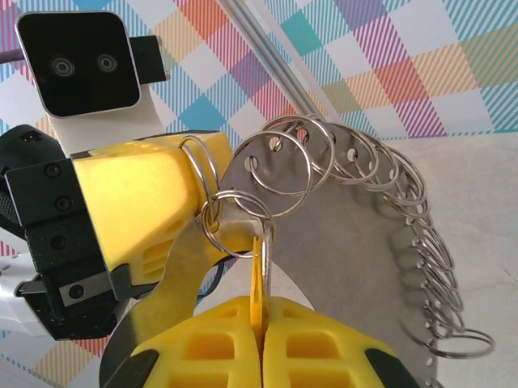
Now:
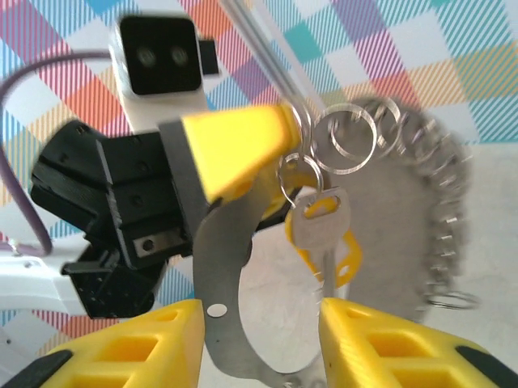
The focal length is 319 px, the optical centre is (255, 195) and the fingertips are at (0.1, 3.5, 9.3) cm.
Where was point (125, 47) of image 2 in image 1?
[30, 56]
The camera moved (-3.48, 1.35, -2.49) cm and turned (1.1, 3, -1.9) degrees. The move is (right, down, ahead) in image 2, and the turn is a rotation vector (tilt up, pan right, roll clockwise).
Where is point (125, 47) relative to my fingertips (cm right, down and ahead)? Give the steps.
Same point in image 1: (30, 56)
Lens distortion: small
With the camera's turn undone = (30, 56) rotated by (-1.1, -3, 1.9) degrees = (11, 50)
Disparity in x = 11 - 125 = -114 px
Pixels from centre = 11 - 255 = -244 px
Depth = (focal length · move right - pixels from centre · move ahead) / disparity = (319 · (-3.48) - (-244) · (-2.49)) / (-114) = (-1110.12 - 607.56) / (-114) = -1717.68 / (-114) = 15.1 cm
Right of the camera = (x - centre x) · depth / focal length = (125 - 255) · 15.1 / 319 = -6.2 cm
Down from the camera = (y - centre y) · depth / focal length = (47 - 195) · 15.1 / 319 = -7.0 cm
From the fingertips = (right, down, depth) - fingertips = (-6.2, -7.0, 15.1) - (0.1, 3.5, 9.3) = (-6.3, -10.5, 5.8) cm
If I closed now, would that point be between the fingertips? no
